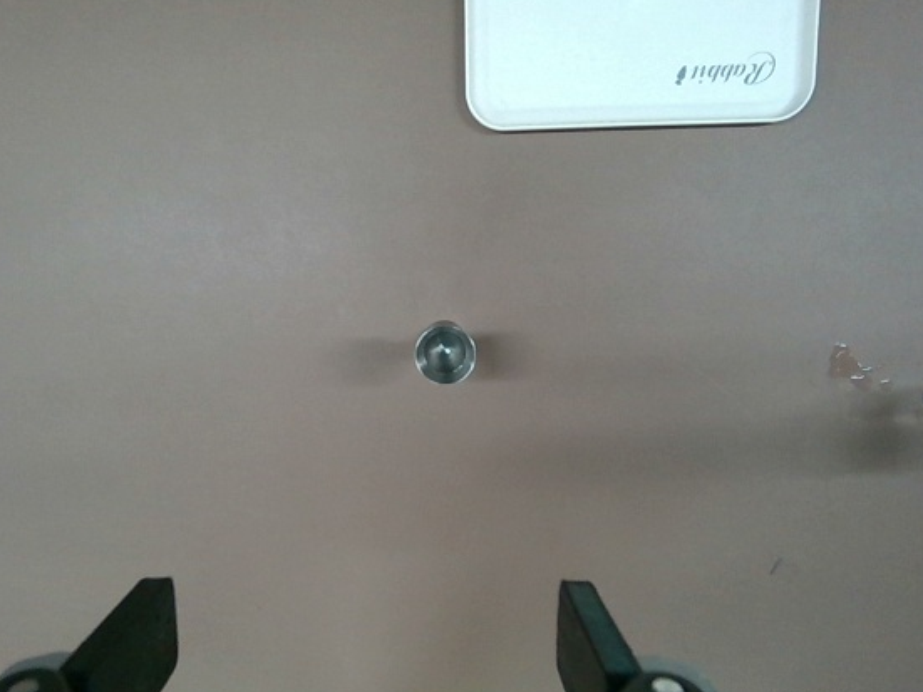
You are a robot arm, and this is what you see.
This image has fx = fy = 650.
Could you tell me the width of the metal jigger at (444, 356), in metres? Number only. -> 0.051
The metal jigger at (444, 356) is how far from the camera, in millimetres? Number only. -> 516
